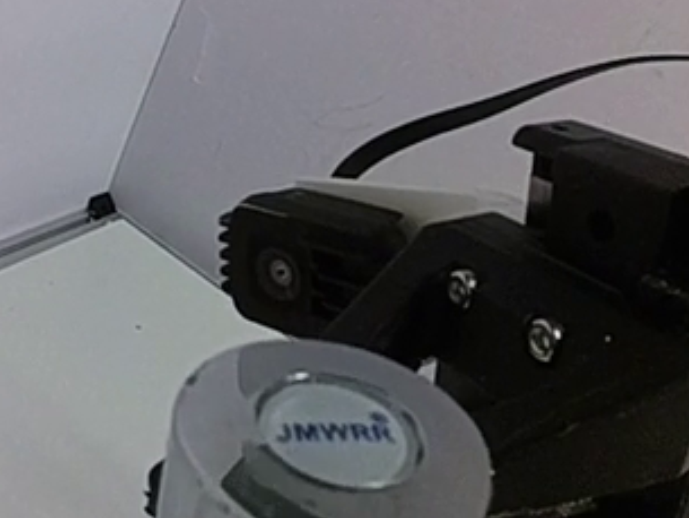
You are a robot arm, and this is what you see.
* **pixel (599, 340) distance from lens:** 4.5 inches.
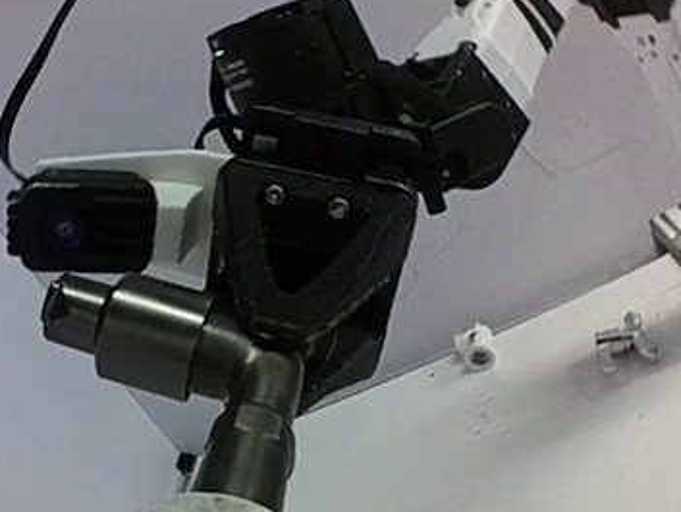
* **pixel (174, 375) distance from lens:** 6.2 inches.
